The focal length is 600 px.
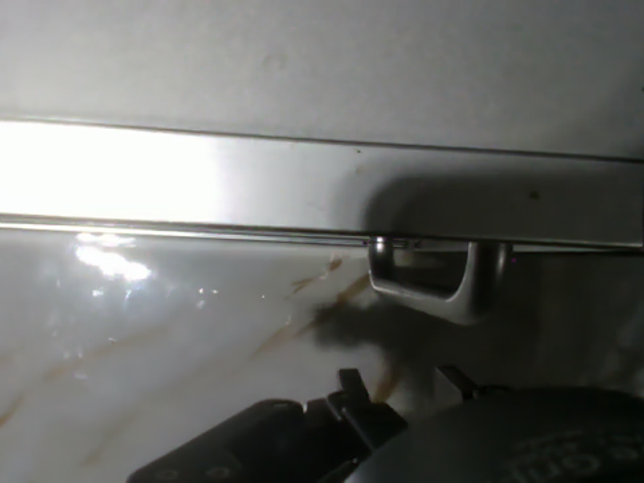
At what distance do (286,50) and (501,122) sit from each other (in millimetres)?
59

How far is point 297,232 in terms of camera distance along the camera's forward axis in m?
0.162

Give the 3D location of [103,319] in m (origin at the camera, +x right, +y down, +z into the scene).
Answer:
(-0.148, 0.053, 0.407)

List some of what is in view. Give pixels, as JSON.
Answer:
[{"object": "handle", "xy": [435, 281]}]

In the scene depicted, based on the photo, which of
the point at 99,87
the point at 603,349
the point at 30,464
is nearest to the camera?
the point at 99,87

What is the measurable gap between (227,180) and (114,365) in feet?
0.979

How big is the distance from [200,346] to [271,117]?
0.292 metres

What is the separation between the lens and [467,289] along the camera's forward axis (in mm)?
216

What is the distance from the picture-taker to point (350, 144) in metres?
0.157

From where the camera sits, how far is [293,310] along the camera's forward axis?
0.428m

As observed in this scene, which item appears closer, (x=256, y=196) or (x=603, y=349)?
(x=256, y=196)

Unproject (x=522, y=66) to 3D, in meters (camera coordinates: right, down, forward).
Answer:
(0.053, -0.046, 0.163)

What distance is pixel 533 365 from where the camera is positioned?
0.455 m

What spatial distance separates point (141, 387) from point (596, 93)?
342mm

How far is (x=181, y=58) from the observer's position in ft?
0.496

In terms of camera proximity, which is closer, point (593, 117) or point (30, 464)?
point (593, 117)

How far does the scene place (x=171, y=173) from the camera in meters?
0.150

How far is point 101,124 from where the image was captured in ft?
0.486
